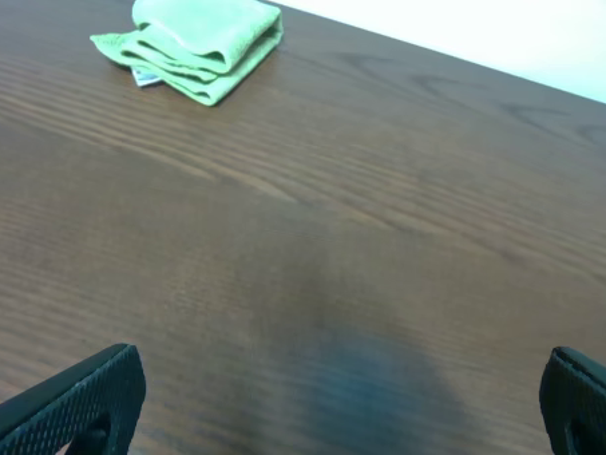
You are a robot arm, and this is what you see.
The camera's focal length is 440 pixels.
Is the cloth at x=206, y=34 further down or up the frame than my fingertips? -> up
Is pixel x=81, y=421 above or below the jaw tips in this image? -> below
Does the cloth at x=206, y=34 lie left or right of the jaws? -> left
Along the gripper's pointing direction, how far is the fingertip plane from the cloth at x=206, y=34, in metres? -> 0.355 m
